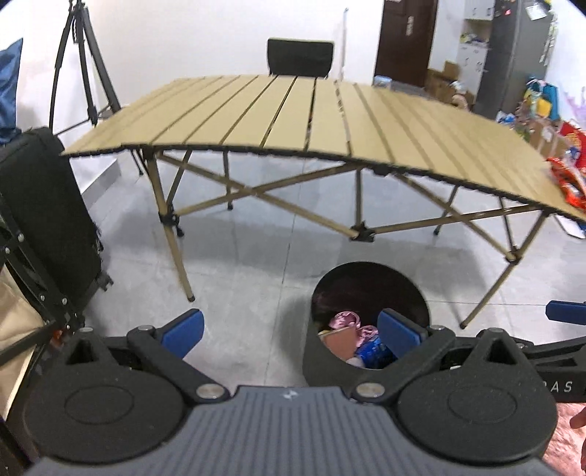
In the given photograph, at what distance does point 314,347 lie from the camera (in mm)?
439

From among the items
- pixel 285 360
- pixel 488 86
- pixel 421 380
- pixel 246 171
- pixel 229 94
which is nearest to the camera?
pixel 421 380

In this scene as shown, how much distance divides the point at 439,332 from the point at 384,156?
0.309 m

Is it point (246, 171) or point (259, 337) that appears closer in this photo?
point (259, 337)

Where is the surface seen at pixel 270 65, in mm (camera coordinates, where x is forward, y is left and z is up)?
(1258, 121, 983)

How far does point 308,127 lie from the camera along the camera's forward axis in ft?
1.352

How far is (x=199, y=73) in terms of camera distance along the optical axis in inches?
66.84

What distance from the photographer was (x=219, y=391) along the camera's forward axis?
0.060 m

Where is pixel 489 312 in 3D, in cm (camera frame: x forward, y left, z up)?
(73.5, -67.1, -22.8)

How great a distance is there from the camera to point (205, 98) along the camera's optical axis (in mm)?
532

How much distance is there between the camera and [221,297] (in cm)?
75.2

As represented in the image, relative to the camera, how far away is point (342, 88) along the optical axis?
0.645 metres

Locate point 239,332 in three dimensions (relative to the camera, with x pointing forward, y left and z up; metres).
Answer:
(0.680, 0.138, -0.227)

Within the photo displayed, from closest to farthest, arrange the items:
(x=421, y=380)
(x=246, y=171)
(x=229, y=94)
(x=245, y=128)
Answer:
1. (x=421, y=380)
2. (x=245, y=128)
3. (x=229, y=94)
4. (x=246, y=171)

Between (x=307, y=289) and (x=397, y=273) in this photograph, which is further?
(x=307, y=289)

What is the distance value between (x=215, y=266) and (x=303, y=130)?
1.839 ft

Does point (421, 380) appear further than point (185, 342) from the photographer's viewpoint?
No

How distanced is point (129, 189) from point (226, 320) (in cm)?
86.4

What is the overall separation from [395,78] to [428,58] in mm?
668

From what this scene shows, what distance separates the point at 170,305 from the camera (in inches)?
28.17

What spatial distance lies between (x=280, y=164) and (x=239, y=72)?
1.021m

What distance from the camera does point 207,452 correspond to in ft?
0.128

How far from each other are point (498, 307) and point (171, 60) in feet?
8.191
